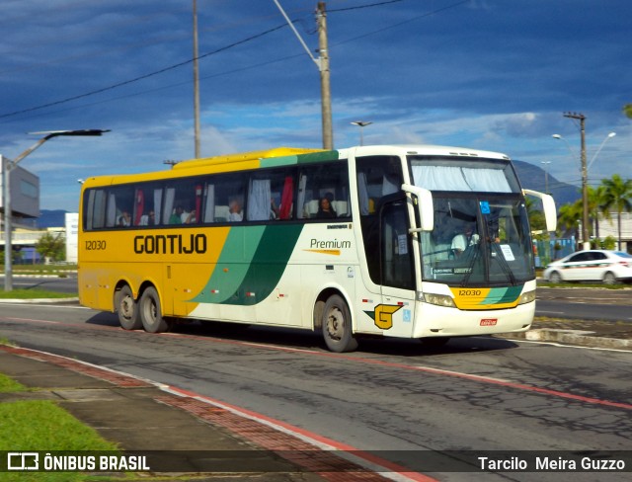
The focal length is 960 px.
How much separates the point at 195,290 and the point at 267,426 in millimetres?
12040

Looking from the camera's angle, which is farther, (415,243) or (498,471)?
(415,243)

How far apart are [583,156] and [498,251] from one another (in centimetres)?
4618

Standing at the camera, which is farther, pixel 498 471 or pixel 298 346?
pixel 298 346

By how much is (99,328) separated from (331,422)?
50.4 feet

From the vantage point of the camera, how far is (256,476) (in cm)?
739

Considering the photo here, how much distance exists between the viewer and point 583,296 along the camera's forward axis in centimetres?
3522

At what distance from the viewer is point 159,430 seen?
929 centimetres

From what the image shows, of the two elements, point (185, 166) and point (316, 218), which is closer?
point (316, 218)

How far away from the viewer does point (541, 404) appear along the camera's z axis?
1116 centimetres

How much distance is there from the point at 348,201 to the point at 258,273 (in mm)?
3204

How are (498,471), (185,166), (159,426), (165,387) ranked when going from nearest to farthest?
(498,471) < (159,426) < (165,387) < (185,166)

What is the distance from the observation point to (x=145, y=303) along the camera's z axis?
23.5 m

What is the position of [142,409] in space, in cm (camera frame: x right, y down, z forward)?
(-191, 186, 1059)

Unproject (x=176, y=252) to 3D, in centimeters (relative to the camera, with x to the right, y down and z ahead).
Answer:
(-324, 26, 2225)

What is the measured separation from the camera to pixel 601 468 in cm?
795

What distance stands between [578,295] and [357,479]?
29.9 meters

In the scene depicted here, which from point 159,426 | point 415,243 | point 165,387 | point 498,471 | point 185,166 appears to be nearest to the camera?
point 498,471

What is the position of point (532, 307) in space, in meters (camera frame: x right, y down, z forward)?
(3.78, 1.16, 16.73)

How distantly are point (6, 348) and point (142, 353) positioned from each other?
2562 mm

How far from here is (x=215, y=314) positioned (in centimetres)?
2102

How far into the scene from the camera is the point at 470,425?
10.0 metres

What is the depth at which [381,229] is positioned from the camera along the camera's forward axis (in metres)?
16.6
